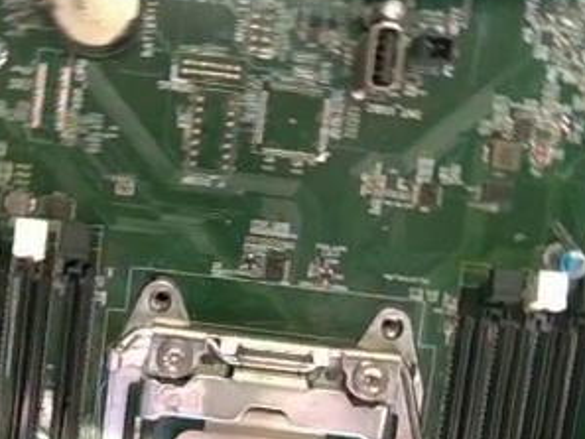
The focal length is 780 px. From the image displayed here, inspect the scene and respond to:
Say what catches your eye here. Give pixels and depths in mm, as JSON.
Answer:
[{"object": "metal bracket", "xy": [255, 367], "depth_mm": 184}]

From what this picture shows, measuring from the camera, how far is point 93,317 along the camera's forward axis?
0.183m

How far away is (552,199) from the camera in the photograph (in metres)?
0.199

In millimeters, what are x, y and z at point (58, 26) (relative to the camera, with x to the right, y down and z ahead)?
(-54, -45, 177)

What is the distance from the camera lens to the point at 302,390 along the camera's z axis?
185 mm

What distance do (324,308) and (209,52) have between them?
67mm

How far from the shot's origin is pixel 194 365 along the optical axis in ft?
0.597

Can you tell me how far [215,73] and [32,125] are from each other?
0.148ft

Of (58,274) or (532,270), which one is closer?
(58,274)

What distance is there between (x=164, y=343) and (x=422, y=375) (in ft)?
0.210

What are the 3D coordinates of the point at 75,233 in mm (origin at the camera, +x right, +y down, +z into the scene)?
(-47, 3, 165)

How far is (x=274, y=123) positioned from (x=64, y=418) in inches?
3.44

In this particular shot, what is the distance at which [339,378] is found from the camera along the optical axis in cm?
18.8

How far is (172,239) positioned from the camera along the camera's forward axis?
0.609ft

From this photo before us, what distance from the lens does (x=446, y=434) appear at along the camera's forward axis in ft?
0.642

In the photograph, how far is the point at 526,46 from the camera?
197 mm
